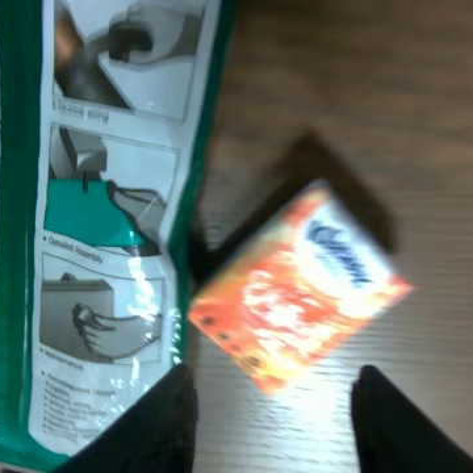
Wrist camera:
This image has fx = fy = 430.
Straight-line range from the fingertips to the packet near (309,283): 6.4 centimeters.
